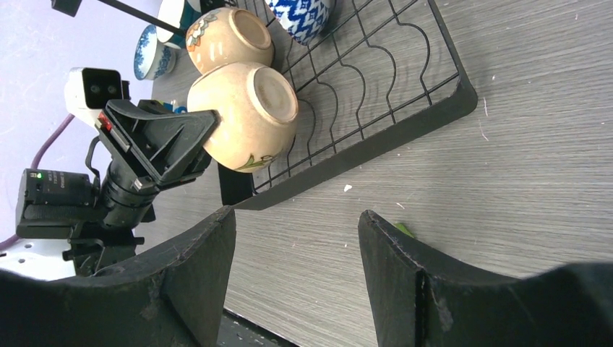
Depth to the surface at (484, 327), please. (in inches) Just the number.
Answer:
2.1
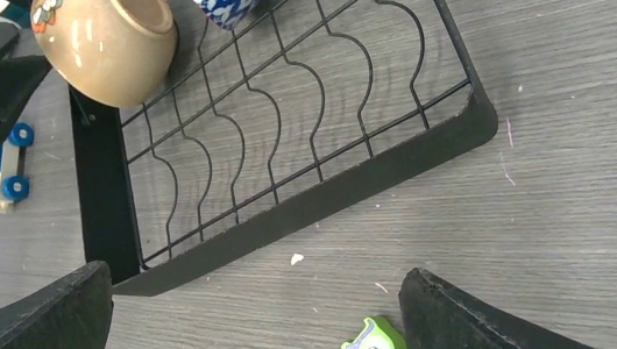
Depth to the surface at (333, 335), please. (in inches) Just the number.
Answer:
12.5
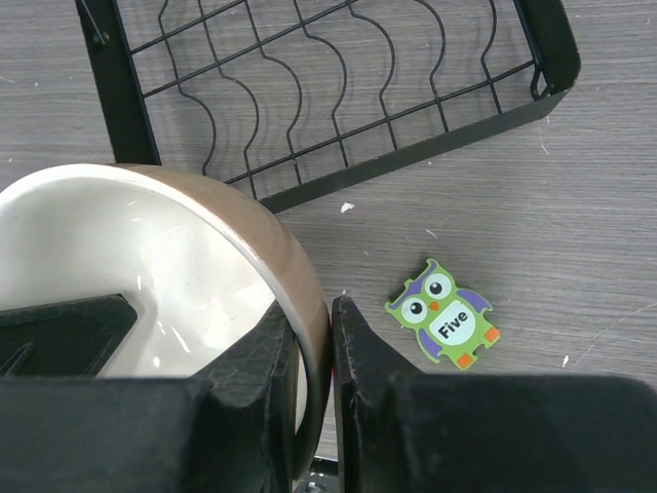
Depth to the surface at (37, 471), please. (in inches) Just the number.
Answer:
1.2
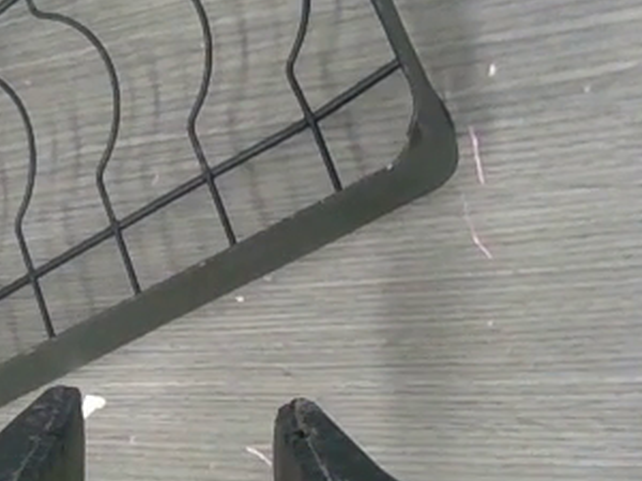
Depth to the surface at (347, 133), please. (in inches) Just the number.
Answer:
11.5
